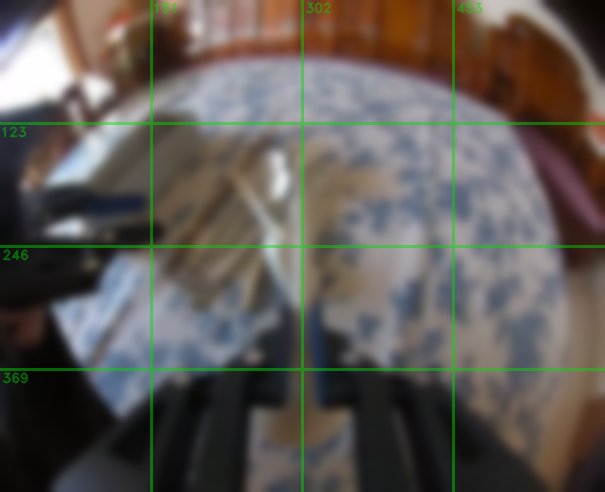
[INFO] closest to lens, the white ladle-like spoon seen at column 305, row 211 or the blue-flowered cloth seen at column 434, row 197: the white ladle-like spoon
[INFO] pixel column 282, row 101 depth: 33.8 centimetres
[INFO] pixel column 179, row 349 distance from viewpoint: 15.5 centimetres
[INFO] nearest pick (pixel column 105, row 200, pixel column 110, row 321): pixel column 105, row 200
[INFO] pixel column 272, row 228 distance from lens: 18.2 centimetres
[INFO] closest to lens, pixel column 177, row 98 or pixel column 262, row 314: pixel column 262, row 314
